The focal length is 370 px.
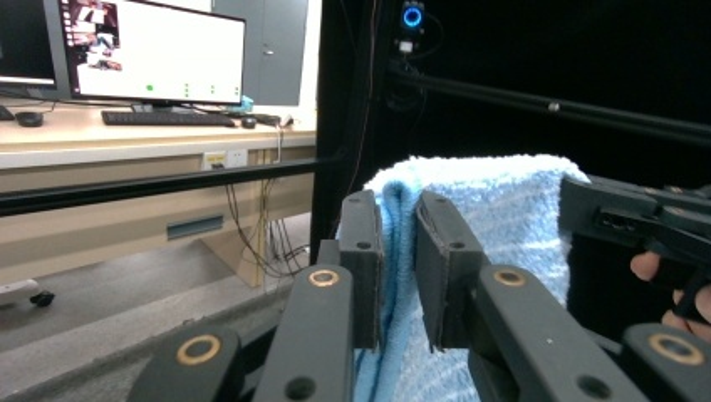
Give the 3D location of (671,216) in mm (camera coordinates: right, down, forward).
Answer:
(138, 7, 158)

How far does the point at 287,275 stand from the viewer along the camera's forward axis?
1.82 meters

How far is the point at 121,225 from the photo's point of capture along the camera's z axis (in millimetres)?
1210

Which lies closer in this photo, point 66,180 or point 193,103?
point 66,180

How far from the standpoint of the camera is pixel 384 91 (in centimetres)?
130.0

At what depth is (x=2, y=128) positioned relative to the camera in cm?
101.7

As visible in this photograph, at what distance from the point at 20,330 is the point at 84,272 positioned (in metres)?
0.36

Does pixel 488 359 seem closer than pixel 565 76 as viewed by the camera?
Yes

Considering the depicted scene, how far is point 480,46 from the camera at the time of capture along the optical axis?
1.08 m

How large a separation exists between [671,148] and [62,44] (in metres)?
1.79

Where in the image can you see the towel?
[505,208]

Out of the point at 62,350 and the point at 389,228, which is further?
the point at 62,350

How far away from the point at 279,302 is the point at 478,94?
1198mm

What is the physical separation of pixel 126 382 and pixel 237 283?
62.0cm

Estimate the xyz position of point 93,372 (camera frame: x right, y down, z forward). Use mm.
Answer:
(-860, 561, 1180)

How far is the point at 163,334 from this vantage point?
1.37m

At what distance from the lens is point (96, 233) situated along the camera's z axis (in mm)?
1167

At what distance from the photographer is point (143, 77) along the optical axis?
1.38m
